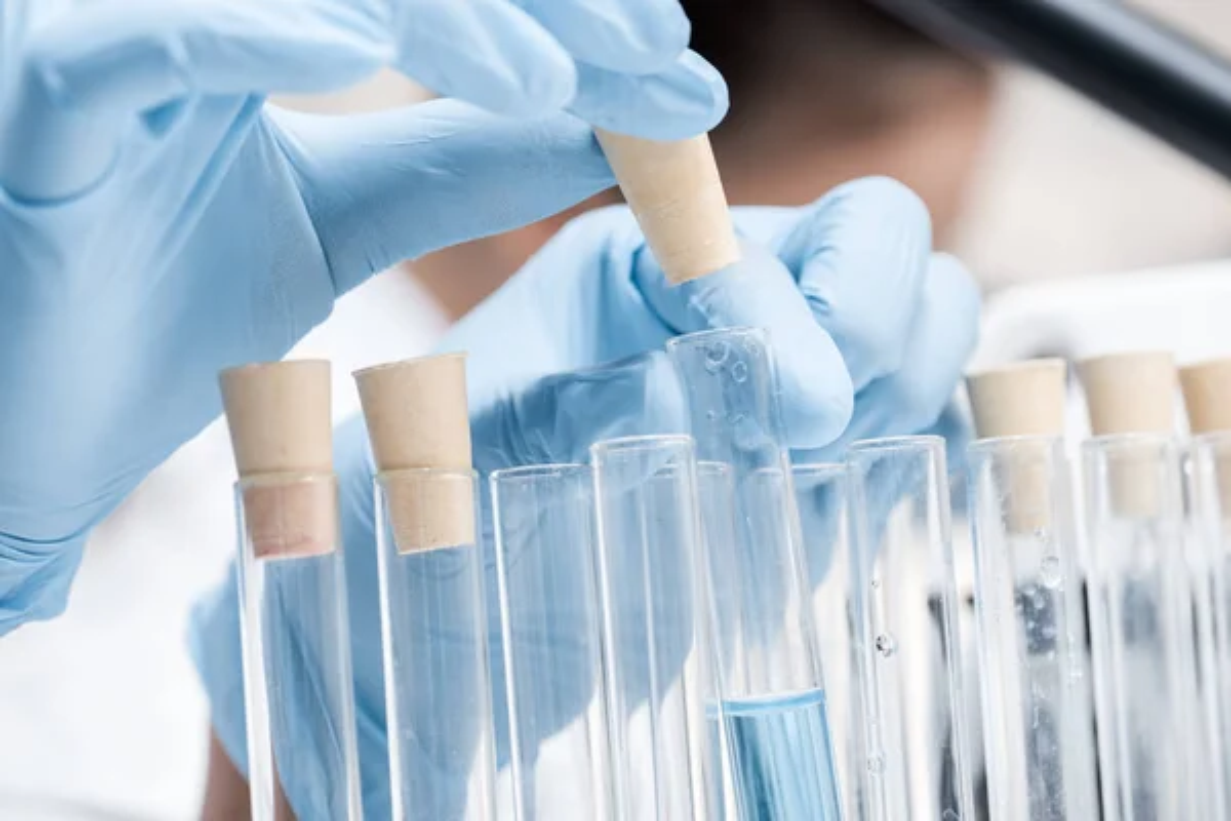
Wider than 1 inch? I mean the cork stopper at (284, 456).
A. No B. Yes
A
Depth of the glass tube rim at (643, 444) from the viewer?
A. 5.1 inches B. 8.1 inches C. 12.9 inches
C
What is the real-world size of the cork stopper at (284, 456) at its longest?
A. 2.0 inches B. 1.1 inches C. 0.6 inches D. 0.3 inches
B
